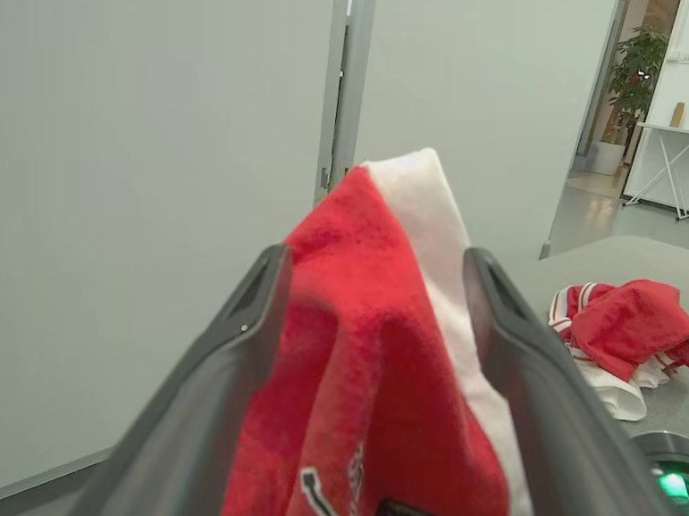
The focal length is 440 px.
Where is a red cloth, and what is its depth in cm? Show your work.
Pixel: (626, 323)
Endpoints: (626, 284), (632, 374)
Apparent size = sqrt((632 - 626)^2 + (374 - 284)^2) = 90 px
True size: about 10.1 cm
Depth = focal length * true size / apparent size = 440 * 10.1 / 90 = 49.4 cm
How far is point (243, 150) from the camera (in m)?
0.641
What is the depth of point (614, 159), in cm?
454.9
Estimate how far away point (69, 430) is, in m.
0.593
